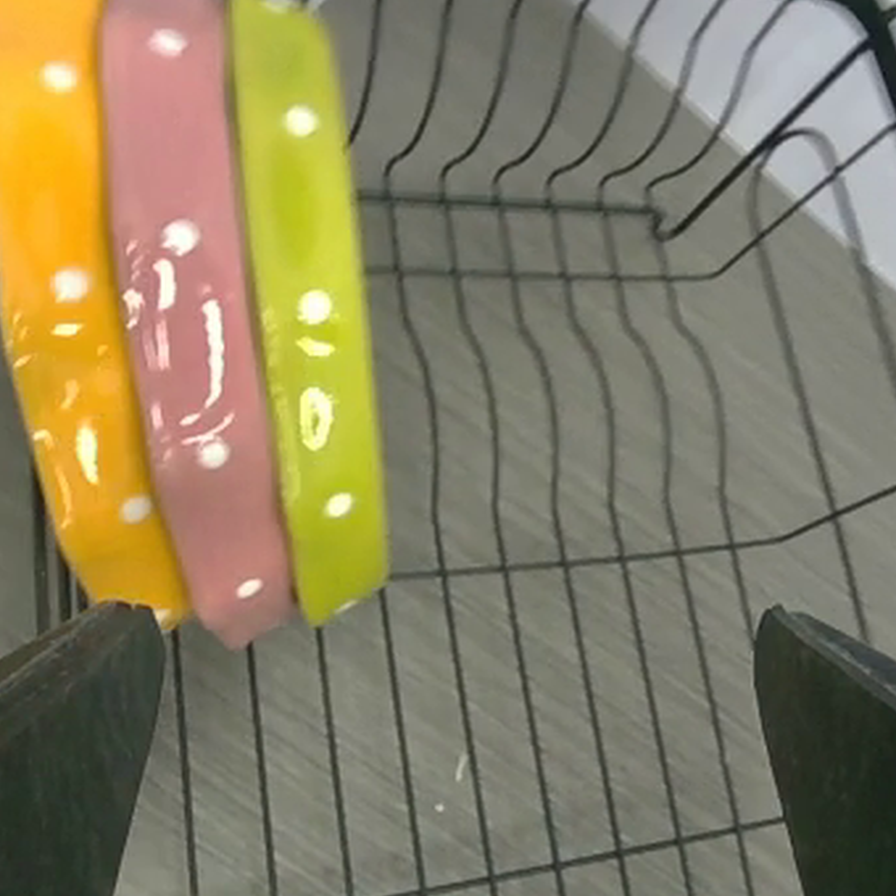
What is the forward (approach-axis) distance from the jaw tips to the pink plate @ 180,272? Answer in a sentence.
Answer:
Along the gripper's pointing direction, the pink plate @ 180,272 lies ahead of the fingertips by 9.8 centimeters.
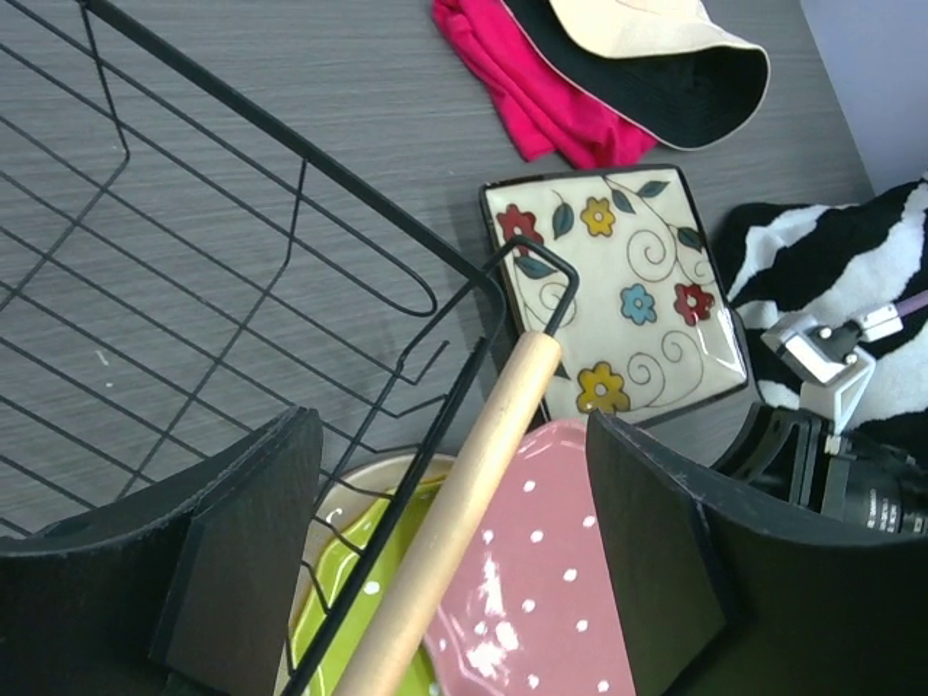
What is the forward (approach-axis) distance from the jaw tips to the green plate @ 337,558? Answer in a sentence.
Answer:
Along the gripper's pointing direction, the green plate @ 337,558 lies ahead of the fingertips by 3.5 centimeters.
